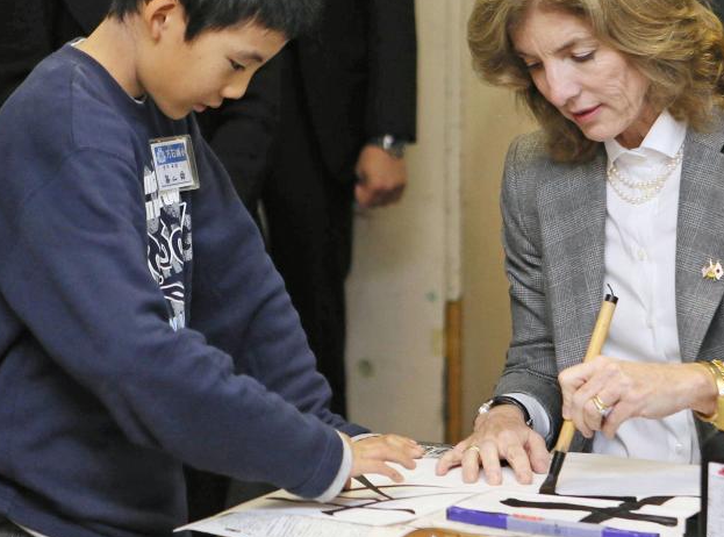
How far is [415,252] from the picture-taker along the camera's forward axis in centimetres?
402

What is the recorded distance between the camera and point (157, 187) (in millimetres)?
1867

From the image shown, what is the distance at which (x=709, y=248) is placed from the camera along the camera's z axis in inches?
82.6

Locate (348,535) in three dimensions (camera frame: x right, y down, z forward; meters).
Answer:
(-0.02, 0.30, 1.62)

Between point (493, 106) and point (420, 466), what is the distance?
2180 mm

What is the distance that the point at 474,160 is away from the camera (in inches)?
158

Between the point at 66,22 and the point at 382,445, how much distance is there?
1.41 metres

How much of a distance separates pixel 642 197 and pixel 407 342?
188 centimetres

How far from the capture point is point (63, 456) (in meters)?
1.76

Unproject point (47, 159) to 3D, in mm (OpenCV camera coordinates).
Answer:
(-370, -128, 1705)

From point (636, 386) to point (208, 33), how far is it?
700 millimetres

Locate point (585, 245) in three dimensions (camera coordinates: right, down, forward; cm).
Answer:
(35, -4, 223)

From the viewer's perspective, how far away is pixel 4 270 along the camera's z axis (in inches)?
67.8

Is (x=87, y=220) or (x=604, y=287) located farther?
(x=604, y=287)

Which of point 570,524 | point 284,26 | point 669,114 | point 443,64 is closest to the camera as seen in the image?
point 570,524

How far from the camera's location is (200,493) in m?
3.41

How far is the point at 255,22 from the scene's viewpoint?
183cm

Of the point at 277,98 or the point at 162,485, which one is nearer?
the point at 162,485

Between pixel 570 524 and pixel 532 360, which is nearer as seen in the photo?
pixel 570 524

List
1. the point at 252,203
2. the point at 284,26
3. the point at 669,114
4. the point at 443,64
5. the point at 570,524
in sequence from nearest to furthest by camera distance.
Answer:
the point at 570,524, the point at 284,26, the point at 669,114, the point at 252,203, the point at 443,64

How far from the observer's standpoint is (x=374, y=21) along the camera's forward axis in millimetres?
3510

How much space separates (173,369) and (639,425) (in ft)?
2.72

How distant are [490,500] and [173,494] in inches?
16.8
